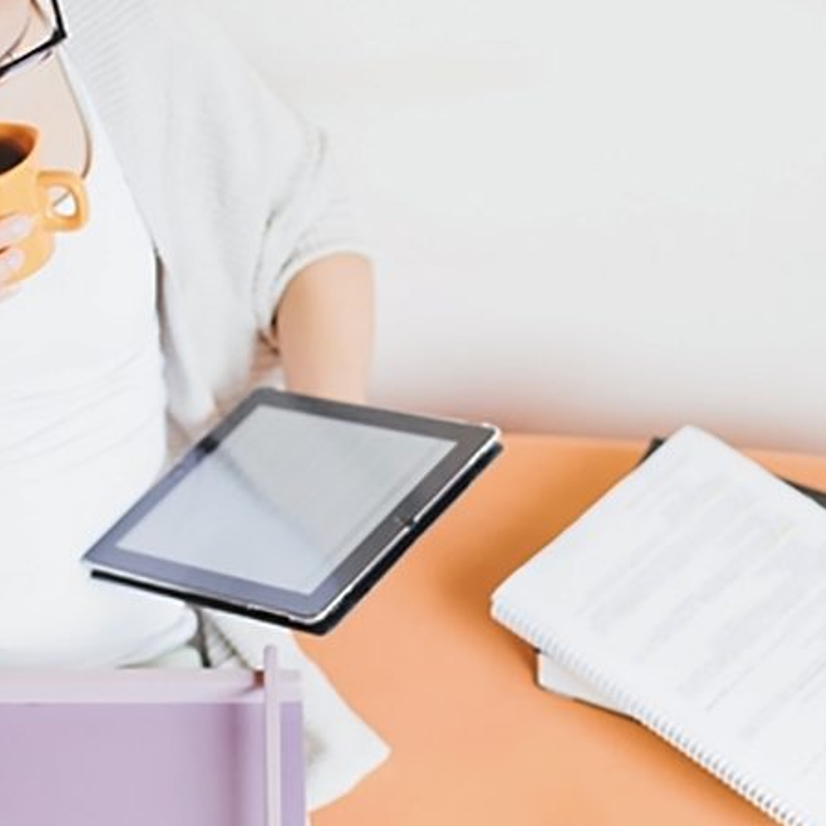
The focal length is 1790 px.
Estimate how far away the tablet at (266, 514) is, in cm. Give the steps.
Edges: (83, 561), (499, 433)
Actual span ≈ 30.2 cm
Span in the image = √((499 - 83)² + (561 - 433)²) = 435 px
Distance = focal length · actual span / span in the image = 1790 · 30.2 / 435 = 124.3 cm
